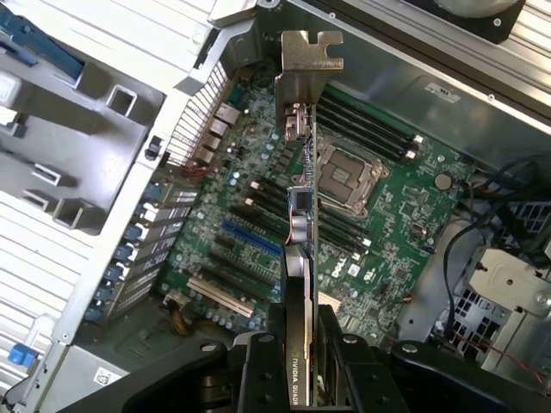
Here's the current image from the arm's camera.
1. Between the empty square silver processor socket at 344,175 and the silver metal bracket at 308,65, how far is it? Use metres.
0.277 m
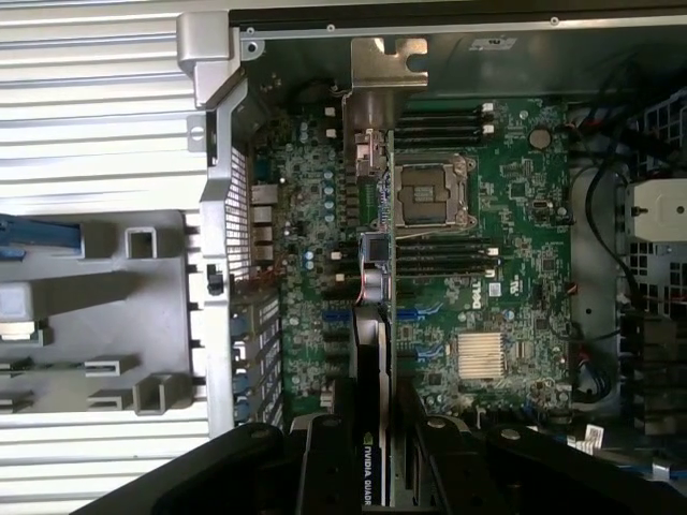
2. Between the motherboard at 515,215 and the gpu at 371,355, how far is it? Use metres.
0.307 m
